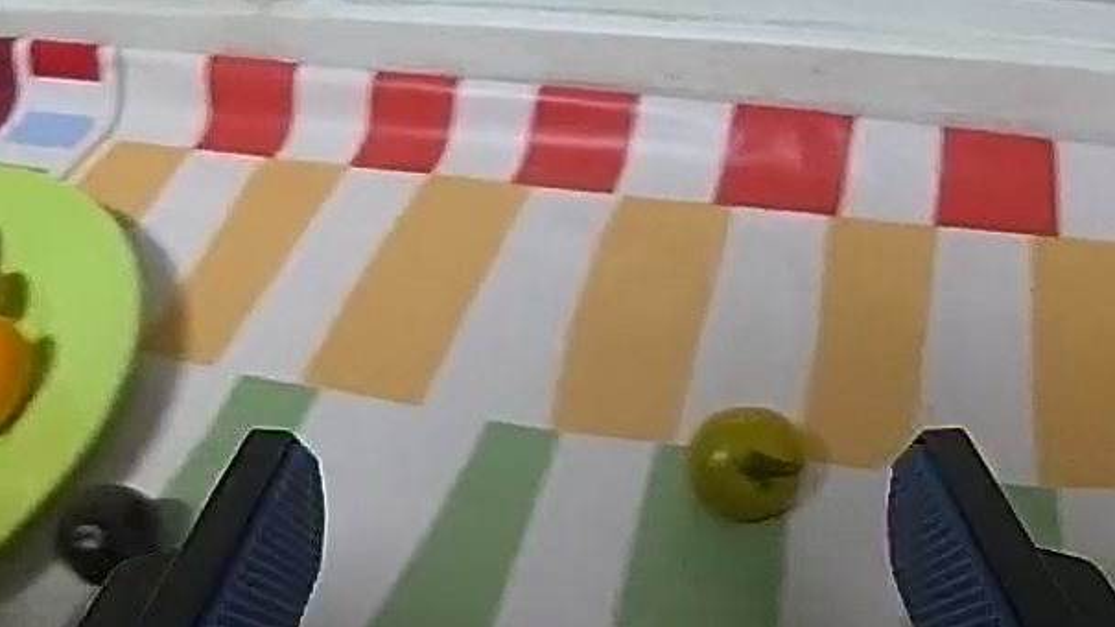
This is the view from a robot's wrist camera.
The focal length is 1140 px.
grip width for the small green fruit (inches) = 1.2
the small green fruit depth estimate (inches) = 10.4
